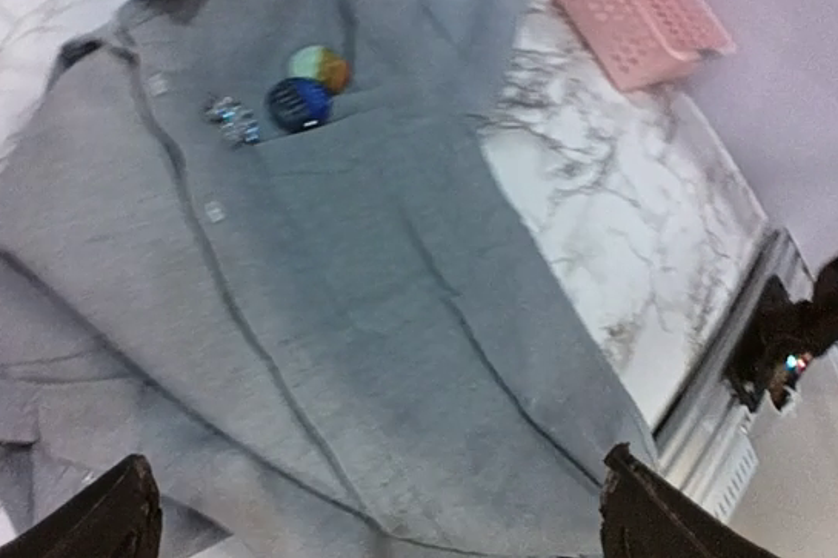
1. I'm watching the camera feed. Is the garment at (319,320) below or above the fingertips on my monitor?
Above
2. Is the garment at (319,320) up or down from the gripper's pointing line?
Down
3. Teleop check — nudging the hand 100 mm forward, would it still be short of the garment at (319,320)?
Yep
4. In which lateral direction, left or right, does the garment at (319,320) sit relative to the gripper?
Left
